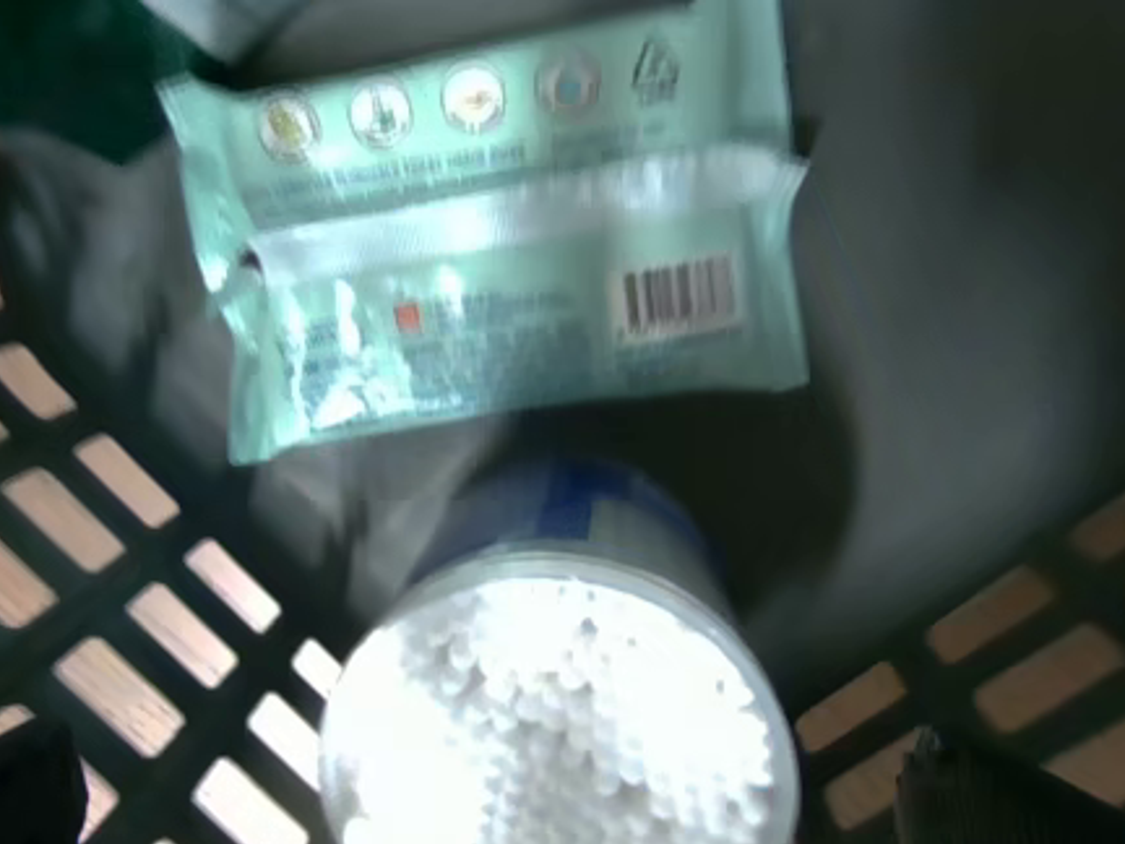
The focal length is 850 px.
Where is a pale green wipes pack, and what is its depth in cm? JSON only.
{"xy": [490, 217], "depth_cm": 17.3}
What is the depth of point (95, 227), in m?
0.21
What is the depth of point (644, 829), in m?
0.14
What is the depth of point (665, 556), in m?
0.15
